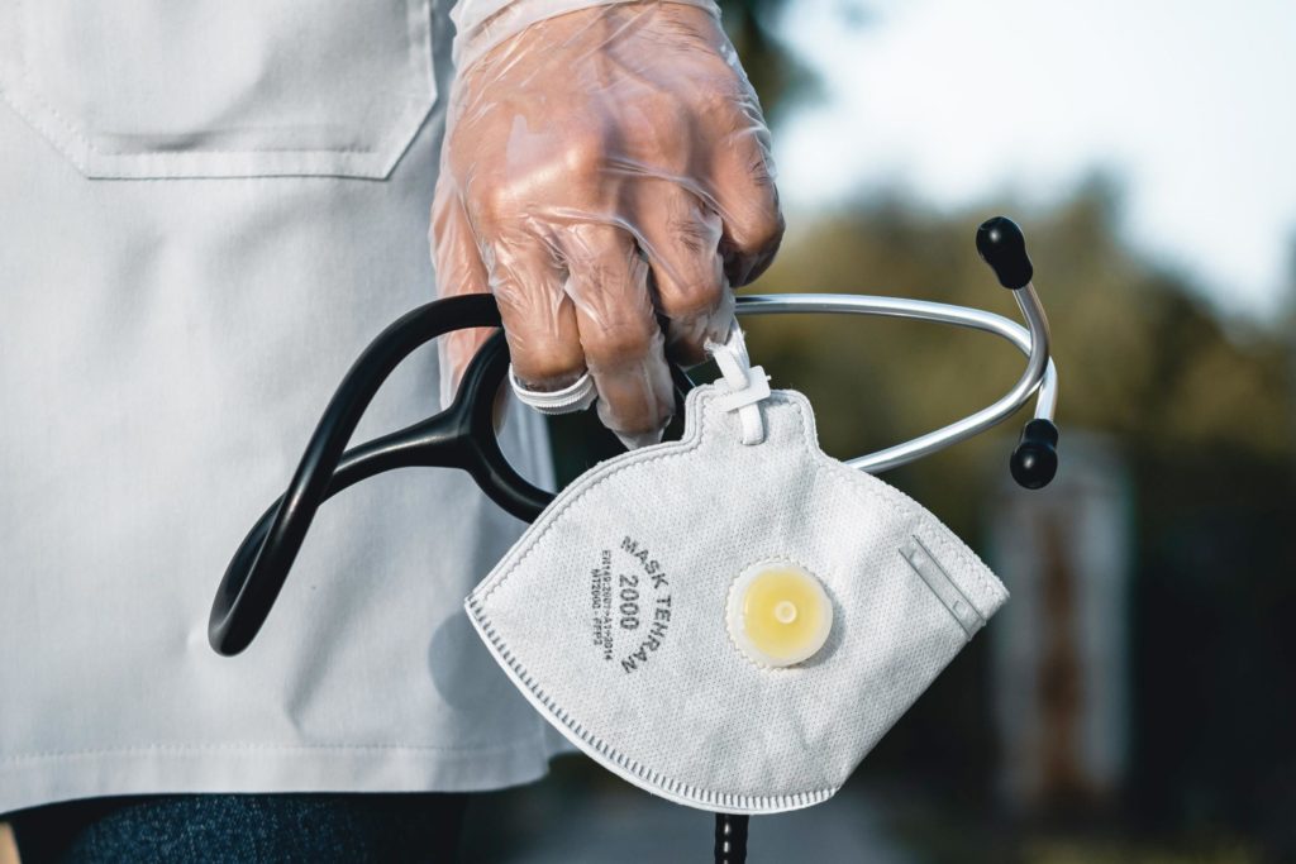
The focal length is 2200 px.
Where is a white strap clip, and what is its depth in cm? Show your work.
Location: (742, 383)
Edges: (730, 328), (757, 443)
Apparent size = √((757 − 730)² + (443 − 328)²) = 118 px
True size ≈ 3.5 cm
Distance from the camera = focal length × true size ÷ apparent size = 2200 × 3.5 ÷ 118 = 65.3 cm
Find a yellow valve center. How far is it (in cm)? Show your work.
Location: (778, 614)
Edges: (735, 583), (822, 647)
Apparent size = √((822 − 735)² + (647 − 583)²) = 108 px
True size ≈ 3.1 cm
Distance from the camera = focal length × true size ÷ apparent size = 2200 × 3.1 ÷ 108 = 63.1 cm
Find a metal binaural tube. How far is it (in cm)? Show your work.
Location: (953, 316)
Edges: (738, 309), (1057, 386)
Apparent size = √((1057 − 738)² + (386 − 309)²) = 328 px
True size ≈ 10.2 cm
Distance from the camera = focal length × true size ÷ apparent size = 2200 × 10.2 ÷ 328 = 68.4 cm
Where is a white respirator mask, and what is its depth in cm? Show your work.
Location: (730, 604)
Edges: (477, 628), (997, 581)
Apparent size = √((997 − 477)² + (628 − 581)²) = 522 px
True size ≈ 15.1 cm
Distance from the camera = focal length × true size ÷ apparent size = 2200 × 15.1 ÷ 522 = 63.6 cm
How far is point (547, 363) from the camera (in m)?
0.63
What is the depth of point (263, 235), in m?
0.74
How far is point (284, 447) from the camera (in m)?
0.74
